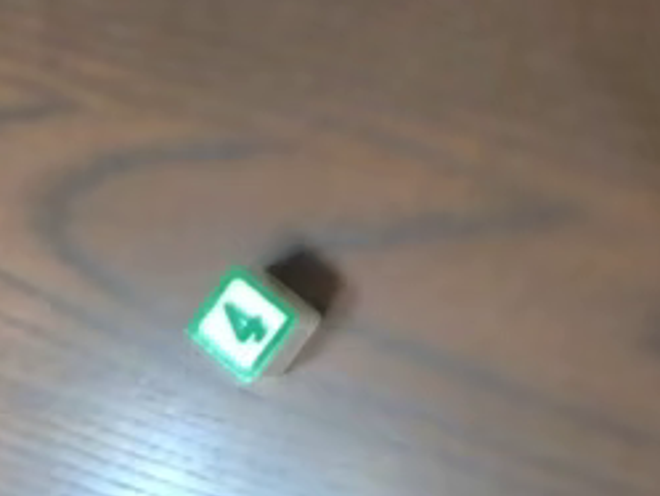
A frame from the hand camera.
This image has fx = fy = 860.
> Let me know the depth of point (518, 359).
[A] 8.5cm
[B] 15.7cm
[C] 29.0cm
C
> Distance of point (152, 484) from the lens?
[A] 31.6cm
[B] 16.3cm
A
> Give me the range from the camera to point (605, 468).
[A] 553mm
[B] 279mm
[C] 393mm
B
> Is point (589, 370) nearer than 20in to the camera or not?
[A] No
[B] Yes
B
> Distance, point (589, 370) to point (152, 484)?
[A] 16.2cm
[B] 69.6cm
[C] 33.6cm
A
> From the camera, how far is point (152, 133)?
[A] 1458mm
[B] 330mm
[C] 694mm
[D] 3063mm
B
